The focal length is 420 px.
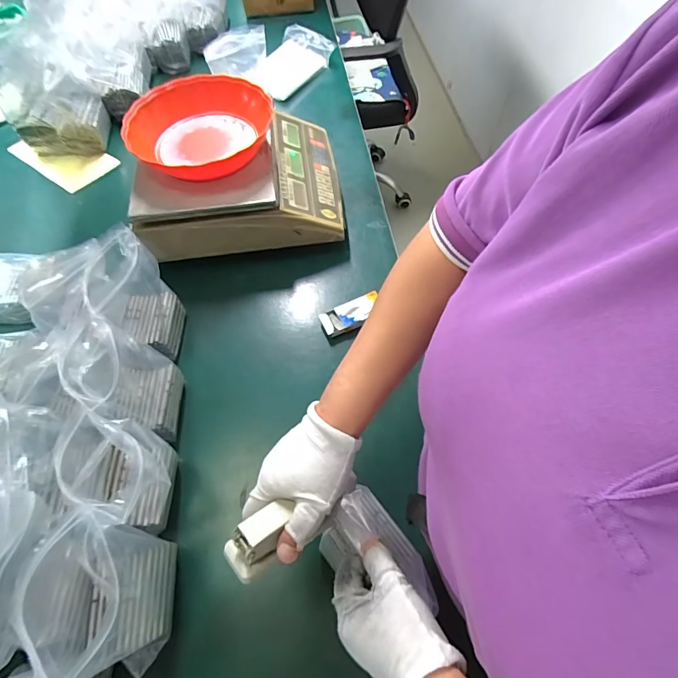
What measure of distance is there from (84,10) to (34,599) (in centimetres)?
103.6

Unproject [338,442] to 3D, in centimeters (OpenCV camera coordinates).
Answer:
(0.0, 8.3, 33.6)

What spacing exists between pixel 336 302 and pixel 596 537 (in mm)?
479

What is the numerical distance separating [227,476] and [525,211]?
43.9 centimetres

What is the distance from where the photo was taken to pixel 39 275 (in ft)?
1.54

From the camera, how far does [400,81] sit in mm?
1226

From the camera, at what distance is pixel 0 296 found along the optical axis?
0.60 meters

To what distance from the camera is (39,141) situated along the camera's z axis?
2.576 feet

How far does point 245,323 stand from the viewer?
60.4cm

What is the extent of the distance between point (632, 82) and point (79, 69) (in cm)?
93.6

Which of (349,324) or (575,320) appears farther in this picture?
(349,324)

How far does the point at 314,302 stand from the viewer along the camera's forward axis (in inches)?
23.88

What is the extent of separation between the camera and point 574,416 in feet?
0.60

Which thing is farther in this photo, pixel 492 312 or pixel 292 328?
pixel 292 328

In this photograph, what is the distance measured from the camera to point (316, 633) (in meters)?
0.42

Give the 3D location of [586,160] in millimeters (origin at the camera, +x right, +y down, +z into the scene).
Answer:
(116, -83, 194)

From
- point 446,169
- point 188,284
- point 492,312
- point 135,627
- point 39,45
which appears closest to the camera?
point 492,312

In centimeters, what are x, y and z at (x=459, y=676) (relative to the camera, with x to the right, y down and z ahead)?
(7.6, 21.4, 26.3)

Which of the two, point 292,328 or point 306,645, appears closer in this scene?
point 306,645

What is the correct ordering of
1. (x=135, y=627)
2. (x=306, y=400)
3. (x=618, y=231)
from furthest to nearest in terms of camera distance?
1. (x=306, y=400)
2. (x=135, y=627)
3. (x=618, y=231)

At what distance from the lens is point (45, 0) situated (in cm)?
87.7

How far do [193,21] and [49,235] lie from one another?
631 millimetres

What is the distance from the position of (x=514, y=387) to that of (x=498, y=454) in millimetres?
35
